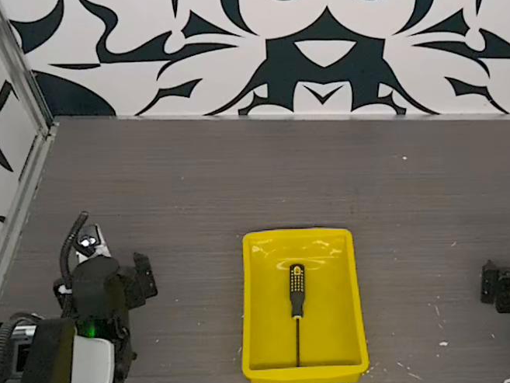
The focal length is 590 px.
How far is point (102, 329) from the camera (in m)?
0.748
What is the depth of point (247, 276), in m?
0.916
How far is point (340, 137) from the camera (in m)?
1.246
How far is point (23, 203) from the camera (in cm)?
116.5
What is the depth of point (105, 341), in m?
0.692
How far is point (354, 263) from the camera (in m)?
0.935
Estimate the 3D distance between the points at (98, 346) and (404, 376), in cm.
45.6
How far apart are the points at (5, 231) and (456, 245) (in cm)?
84.3
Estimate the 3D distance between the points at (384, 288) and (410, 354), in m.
0.122
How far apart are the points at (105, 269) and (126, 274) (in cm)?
2.9
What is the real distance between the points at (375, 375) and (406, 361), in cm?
5.4
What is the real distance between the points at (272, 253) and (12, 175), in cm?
57.9
